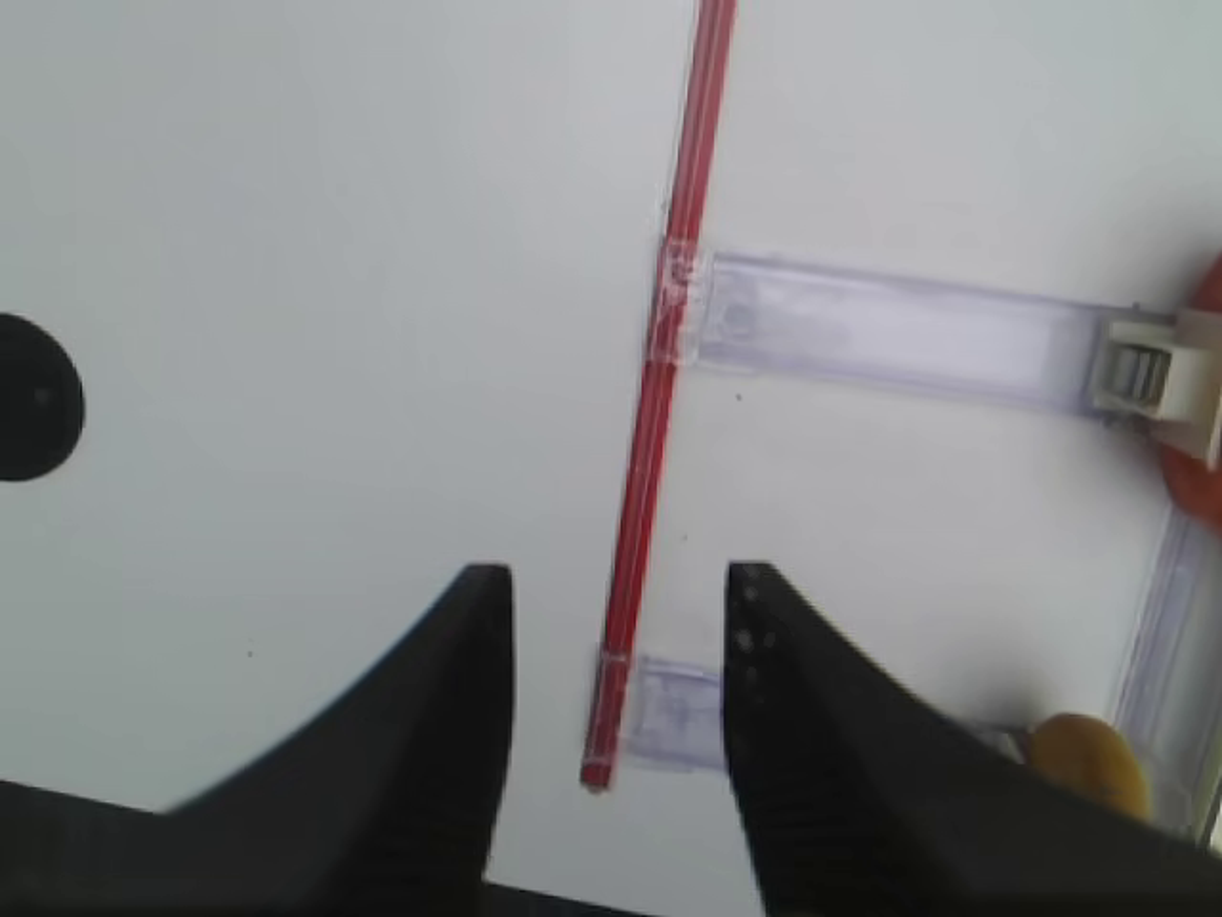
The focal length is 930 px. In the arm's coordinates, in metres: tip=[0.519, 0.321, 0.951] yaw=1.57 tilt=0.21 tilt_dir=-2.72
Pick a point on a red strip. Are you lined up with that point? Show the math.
Red strip: at (652, 478)
Going straight down, the gripper lands at: (660, 397)
Gap right in the picture ~ -0.002 m
Gap up in the picture ~ -0.027 m
Picture right, in the arm's axes = (cos(yaw), sin(yaw)) = (cos(1.57), sin(1.57)) = (0.001, 1.000)
Picture up, in the arm's axes = (-sin(yaw), cos(yaw)) = (-1.000, 0.001)
Move = gap right * picture right + gap up * picture up = -0.002 * (0.001, 1.000) + (-0.027) * (-1.000, 0.001) = (0.027, -0.002) m
New position = tip + move = (0.519, 0.321) + (0.027, -0.002) = (0.546, 0.319) m
Distance to move = sqrt(0.027**2 + (-0.002)**2) = 0.027 m
Lined up (within 0.02 m)? 0.027 >= 0.02, so no
